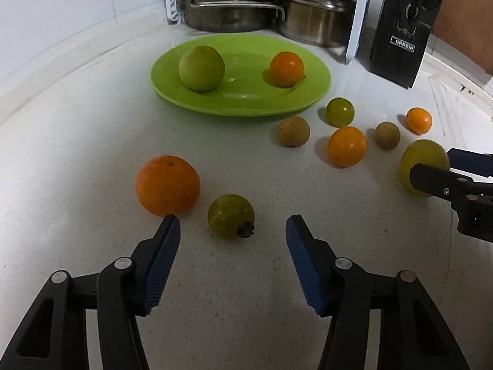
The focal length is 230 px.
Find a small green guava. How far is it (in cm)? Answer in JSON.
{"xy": [230, 216], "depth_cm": 13.0}
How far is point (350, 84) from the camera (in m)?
0.282
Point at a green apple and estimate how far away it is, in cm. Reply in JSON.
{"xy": [201, 68], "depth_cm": 21.7}
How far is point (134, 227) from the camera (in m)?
0.147
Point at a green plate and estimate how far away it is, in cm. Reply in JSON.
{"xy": [246, 102], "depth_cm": 22.4}
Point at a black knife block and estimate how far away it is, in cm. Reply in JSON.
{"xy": [406, 25], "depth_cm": 23.2}
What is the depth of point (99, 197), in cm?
16.2
